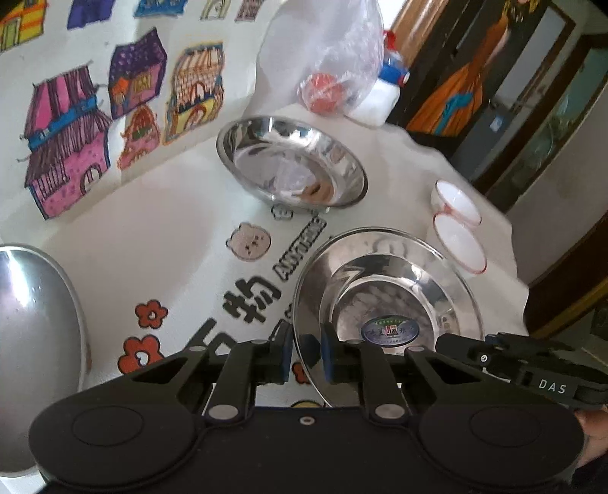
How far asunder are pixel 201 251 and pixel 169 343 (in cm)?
7.5

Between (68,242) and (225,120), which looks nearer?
(68,242)

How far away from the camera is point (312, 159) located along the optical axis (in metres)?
0.314

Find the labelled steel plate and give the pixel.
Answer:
[384, 289]

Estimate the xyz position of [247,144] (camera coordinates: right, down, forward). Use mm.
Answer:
(-60, -121, 273)

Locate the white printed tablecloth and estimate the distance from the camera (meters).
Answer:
(160, 236), 0.196 meters

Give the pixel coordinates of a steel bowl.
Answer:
(34, 334)

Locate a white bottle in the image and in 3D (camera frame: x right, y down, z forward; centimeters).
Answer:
(380,99), at (13.2, -28.8, 43.3)

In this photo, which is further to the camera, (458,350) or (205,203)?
(205,203)

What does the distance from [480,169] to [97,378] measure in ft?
8.731

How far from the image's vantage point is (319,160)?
31.6cm

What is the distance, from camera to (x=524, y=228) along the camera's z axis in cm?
117.0

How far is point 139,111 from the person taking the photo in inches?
6.94

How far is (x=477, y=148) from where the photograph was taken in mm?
1595

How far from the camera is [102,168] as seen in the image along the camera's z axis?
0.583 ft

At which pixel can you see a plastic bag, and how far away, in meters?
(331, 57), 0.363 meters

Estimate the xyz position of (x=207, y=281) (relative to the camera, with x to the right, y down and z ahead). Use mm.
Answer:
(-69, 14, 190)

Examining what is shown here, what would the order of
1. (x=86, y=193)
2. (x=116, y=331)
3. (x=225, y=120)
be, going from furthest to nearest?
(x=225, y=120) > (x=86, y=193) > (x=116, y=331)

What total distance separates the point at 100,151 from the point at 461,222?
39.8 centimetres

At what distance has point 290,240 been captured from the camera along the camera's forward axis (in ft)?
0.799

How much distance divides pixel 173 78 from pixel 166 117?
0.038 metres

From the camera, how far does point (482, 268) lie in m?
0.280
